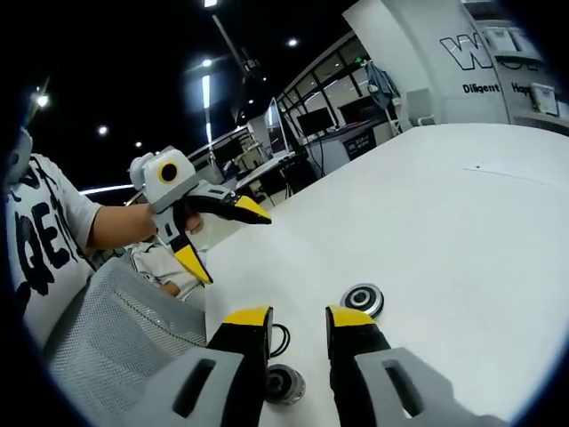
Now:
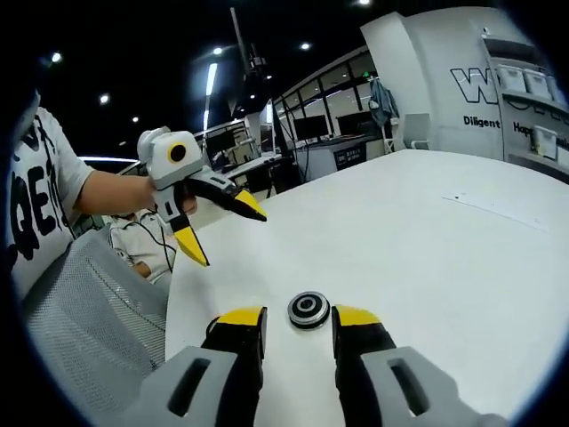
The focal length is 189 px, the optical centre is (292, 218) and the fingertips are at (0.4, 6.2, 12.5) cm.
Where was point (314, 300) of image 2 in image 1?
[367, 292]
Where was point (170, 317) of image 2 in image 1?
[208, 332]
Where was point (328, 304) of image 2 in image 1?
[382, 296]
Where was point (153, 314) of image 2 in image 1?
[189, 332]
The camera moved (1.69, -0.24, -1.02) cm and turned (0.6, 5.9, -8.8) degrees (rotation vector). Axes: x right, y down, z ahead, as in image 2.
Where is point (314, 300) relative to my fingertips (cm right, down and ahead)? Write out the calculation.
Match in image 1: (367, 292)
Lens distortion: too large to triangulate
Depth ≈ 18.0 cm
Right of the camera ≈ 2.2 cm
Down from the camera ≈ 8.4 cm
From the fingertips = (right, down, depth) - fingertips = (2.2, 8.4, 18.0) - (0.4, 6.2, 12.5) = (1.8, 2.2, 5.5) cm
Between the fingers? no
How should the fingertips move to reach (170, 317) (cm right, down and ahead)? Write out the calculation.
Match in image 1: (208, 332)
Lens distortion: too large to triangulate
Depth ≈ 21.6 cm
Right of the camera ≈ -19.0 cm
Down from the camera ≈ 15.2 cm
From the fingertips = (right, down, depth) - fingertips = (-19.0, 15.2, 21.6) - (0.4, 6.2, 12.5) = (-19.4, 9.0, 9.1) cm
Between the fingers? no
